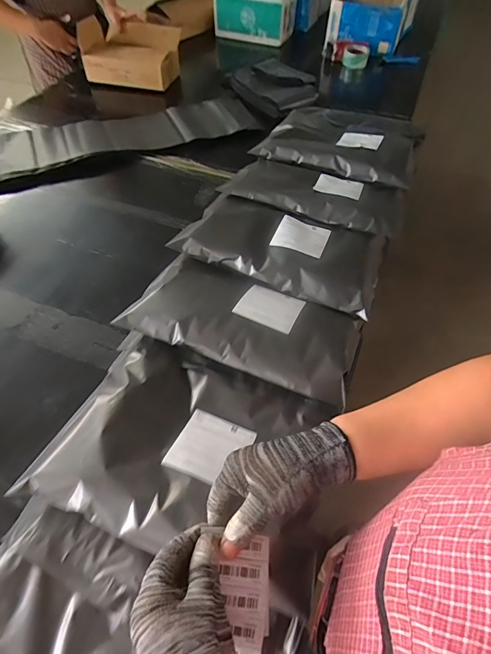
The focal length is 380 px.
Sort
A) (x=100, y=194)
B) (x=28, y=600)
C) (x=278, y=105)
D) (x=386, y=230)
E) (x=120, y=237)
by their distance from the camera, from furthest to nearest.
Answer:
(x=278, y=105), (x=100, y=194), (x=120, y=237), (x=386, y=230), (x=28, y=600)

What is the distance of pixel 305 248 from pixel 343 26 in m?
1.826

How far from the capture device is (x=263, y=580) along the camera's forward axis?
0.351 metres

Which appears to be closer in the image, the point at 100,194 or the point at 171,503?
the point at 171,503

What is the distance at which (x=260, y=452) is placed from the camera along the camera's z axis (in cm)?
35.8

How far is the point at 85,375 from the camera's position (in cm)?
68.7

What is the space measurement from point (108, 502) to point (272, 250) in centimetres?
50.7

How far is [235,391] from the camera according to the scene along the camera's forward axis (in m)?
0.599

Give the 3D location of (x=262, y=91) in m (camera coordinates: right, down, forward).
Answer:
(0.064, -0.869, 1.407)

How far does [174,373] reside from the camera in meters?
0.612

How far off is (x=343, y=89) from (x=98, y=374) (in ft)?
6.120

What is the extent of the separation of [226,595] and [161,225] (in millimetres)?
774

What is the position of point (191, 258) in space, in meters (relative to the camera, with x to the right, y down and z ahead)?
(-0.103, -0.131, 0.730)

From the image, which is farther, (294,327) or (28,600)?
(294,327)

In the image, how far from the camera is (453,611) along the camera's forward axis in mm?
221

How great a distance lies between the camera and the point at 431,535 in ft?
0.837

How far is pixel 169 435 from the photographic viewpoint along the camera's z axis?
54.2 centimetres

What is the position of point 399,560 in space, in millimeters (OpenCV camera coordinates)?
(107, 162, 265)

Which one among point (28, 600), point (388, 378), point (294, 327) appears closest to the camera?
point (28, 600)

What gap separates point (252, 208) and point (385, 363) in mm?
1502

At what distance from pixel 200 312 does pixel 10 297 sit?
1.421 ft

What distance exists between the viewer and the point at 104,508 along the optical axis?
472 millimetres

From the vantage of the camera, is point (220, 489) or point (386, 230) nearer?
point (220, 489)
